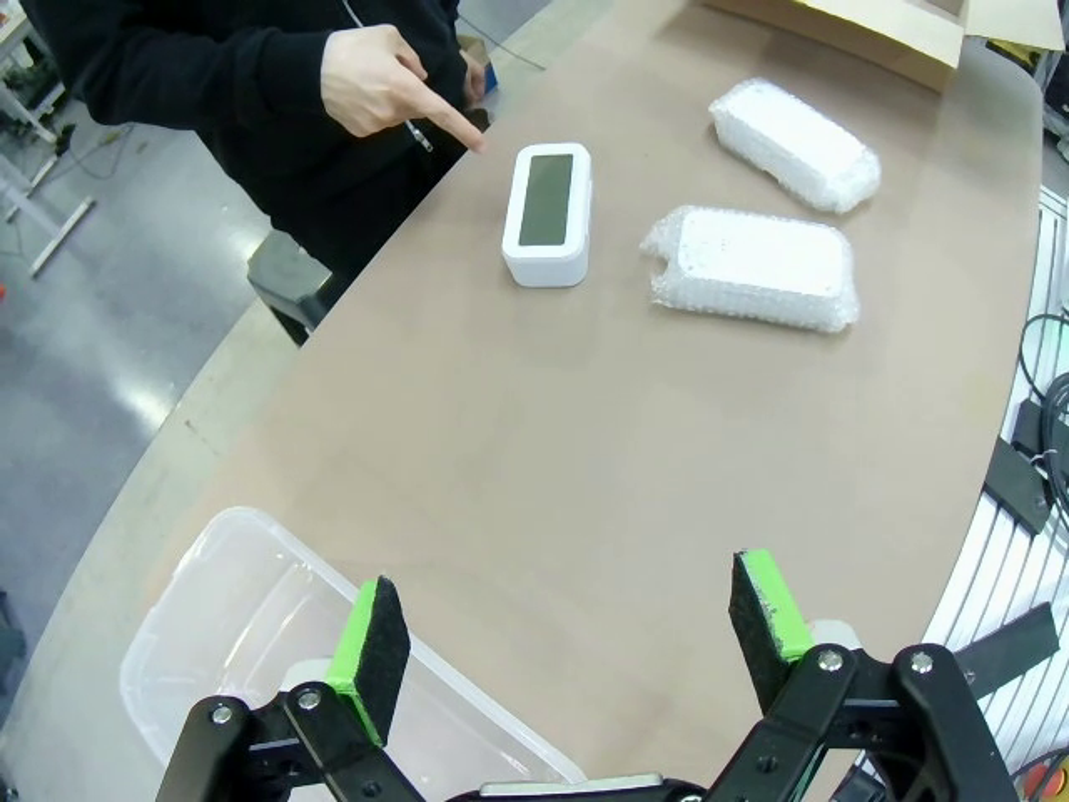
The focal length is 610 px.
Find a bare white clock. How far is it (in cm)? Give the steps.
Pixel: (550, 211)
Opposite edges: (508, 212), (589, 218)
Size in pixels = sqrt((589 - 508)^2 + (218 - 212)^2) = 81 px
Actual size ≈ 7.3 cm
Depth = focal length * actual size / size in pixels = 610 * 7.3 / 81 = 55.0 cm
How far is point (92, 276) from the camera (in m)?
2.04
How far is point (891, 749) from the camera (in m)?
0.09
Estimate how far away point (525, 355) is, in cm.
51.4
